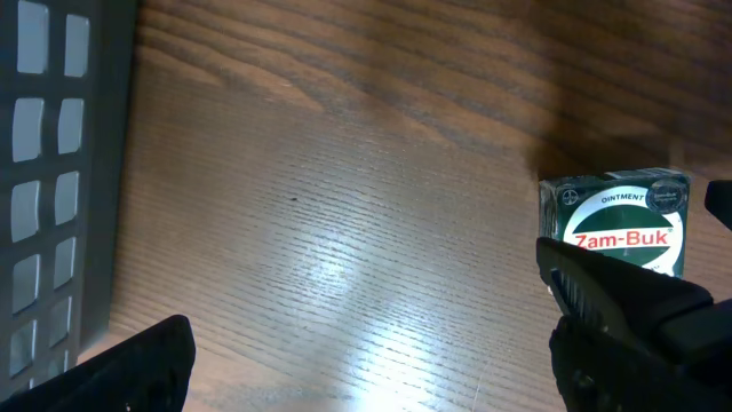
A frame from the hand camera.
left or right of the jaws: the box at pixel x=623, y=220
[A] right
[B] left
[A]
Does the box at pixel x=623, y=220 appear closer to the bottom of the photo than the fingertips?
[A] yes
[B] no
[B]
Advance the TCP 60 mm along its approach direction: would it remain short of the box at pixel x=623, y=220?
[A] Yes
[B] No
[A]
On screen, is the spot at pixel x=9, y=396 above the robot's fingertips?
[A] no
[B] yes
[A]
